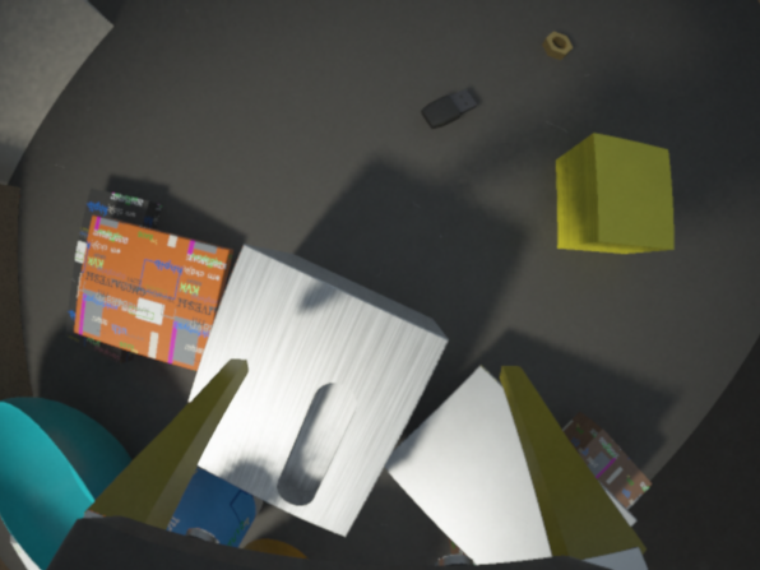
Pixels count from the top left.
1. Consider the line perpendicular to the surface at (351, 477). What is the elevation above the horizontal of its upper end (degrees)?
90 degrees
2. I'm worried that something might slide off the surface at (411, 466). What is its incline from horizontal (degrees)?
25 degrees
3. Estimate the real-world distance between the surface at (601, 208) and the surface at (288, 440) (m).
0.17 m
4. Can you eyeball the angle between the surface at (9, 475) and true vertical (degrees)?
15 degrees
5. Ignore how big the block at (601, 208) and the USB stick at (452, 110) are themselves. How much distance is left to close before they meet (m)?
0.06 m
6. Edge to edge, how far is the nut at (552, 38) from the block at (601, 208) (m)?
0.07 m
